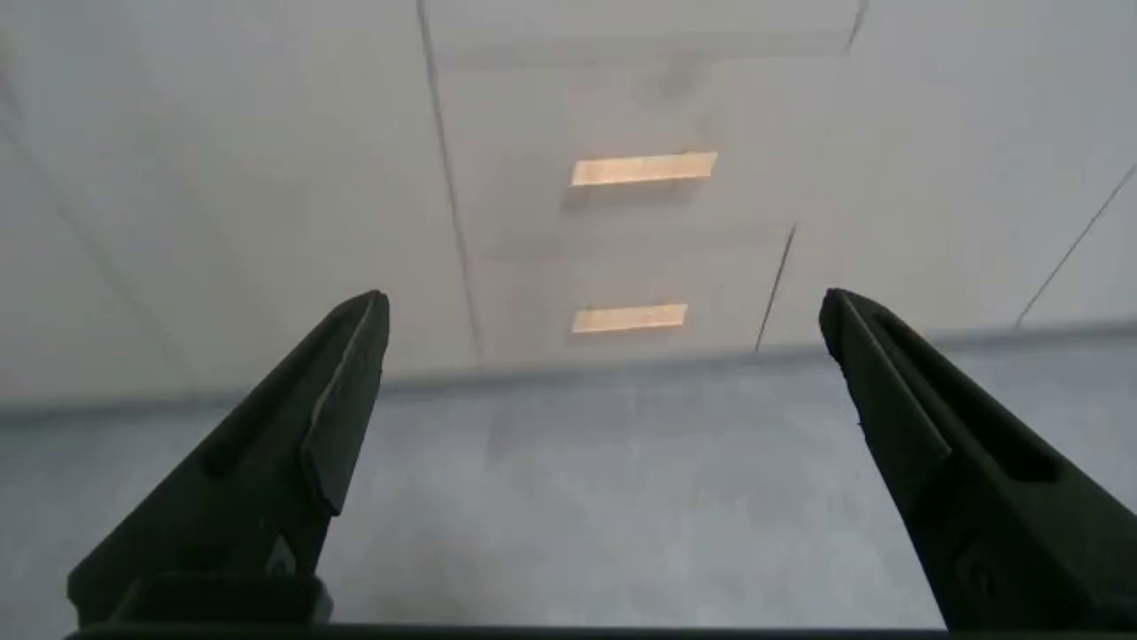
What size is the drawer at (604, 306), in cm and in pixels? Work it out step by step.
Actual size ≈ 41.5 cm
Opposite edges: (478, 316), (768, 294)
Apparent size = √((768 - 478)² + (316 - 294)²) = 291 px
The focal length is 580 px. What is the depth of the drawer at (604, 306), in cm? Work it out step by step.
Depth = focal length · actual size / apparent size = 580 · 41.5 / 291 = 82.7 cm
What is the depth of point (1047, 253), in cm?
87.0
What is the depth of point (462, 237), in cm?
70.0
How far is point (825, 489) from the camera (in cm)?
83.0
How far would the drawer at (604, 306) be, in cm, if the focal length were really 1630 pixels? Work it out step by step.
Depth = focal length · actual size / apparent size = 1630 · 41.5 / 291 = 232.5 cm
